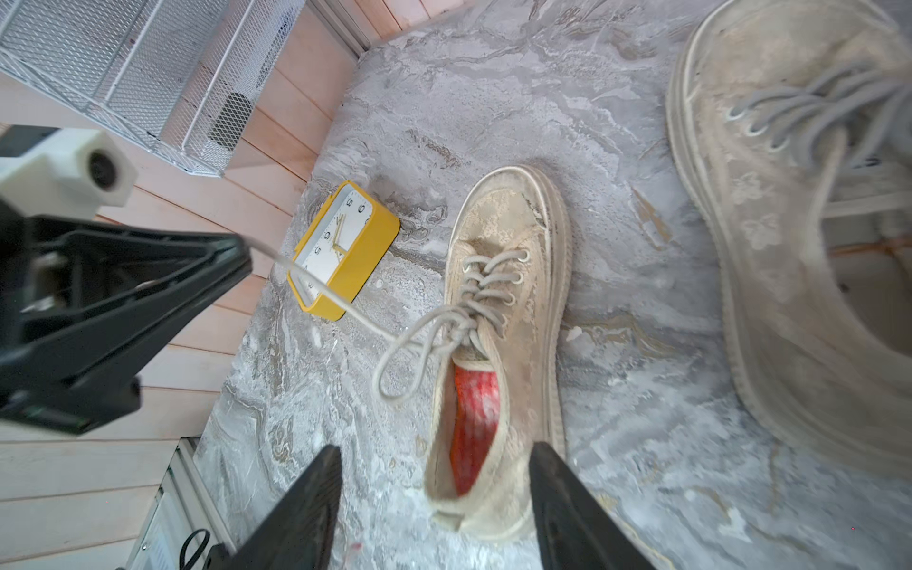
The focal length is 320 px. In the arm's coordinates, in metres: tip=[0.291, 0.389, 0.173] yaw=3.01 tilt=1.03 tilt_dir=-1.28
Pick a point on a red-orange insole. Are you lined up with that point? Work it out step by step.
Red-orange insole: at (476, 384)
Where the gripper would land if lowered straight down: (574, 450)
Offset right in the image ~ -0.041 m
Offset up in the image ~ 0.035 m
Image right, in the arm's axes = (cos(yaw), sin(yaw)) = (cos(3.01), sin(3.01)) = (-0.991, 0.131)
Image up, in the arm's axes = (-sin(yaw), cos(yaw)) = (-0.131, -0.991)
Move = offset right * image right + offset up * image up = -0.041 * (-0.991, 0.131) + 0.035 * (-0.131, -0.991) = (0.036, -0.040) m
Goal = tip + move = (0.291, 0.389) + (0.036, -0.040) = (0.327, 0.349) m
Length of the move = sqrt(0.036**2 + (-0.040)**2) = 0.054 m
Lined up (within 0.02 m)? 0.054 >= 0.02, so no
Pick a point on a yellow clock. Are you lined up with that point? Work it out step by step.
Yellow clock: at (349, 236)
Where the gripper would land if lowered straight down: (574, 450)
Offset right in the image ~ -0.215 m
Offset up in the image ~ 0.213 m
Image right, in the arm's axes = (cos(yaw), sin(yaw)) = (cos(3.01), sin(3.01)) = (-0.991, 0.131)
Image up, in the arm's axes = (-sin(yaw), cos(yaw)) = (-0.131, -0.991)
Move = offset right * image right + offset up * image up = -0.215 * (-0.991, 0.131) + 0.213 * (-0.131, -0.991) = (0.185, -0.239) m
Goal = tip + move = (0.291, 0.389) + (0.185, -0.239) = (0.476, 0.150) m
Length of the move = sqrt(0.185**2 + (-0.239)**2) = 0.302 m
Lined up (within 0.02 m)? 0.302 >= 0.02, so no
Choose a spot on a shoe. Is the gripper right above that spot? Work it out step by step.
Shoe: at (790, 111)
Where the gripper would land if lowered straight down: (574, 450)
Offset right in the image ~ 0.141 m
Offset up in the image ~ 0.146 m
Image right, in the arm's axes = (cos(yaw), sin(yaw)) = (cos(3.01), sin(3.01)) = (-0.991, 0.131)
Image up, in the arm's axes = (-sin(yaw), cos(yaw)) = (-0.131, -0.991)
Move = offset right * image right + offset up * image up = 0.141 * (-0.991, 0.131) + 0.146 * (-0.131, -0.991) = (-0.159, -0.126) m
Goal = tip + move = (0.291, 0.389) + (-0.159, -0.126) = (0.132, 0.263) m
Length of the move = sqrt((-0.159)**2 + (-0.126)**2) = 0.203 m
Lined up (within 0.02 m)? 0.203 >= 0.02, so no
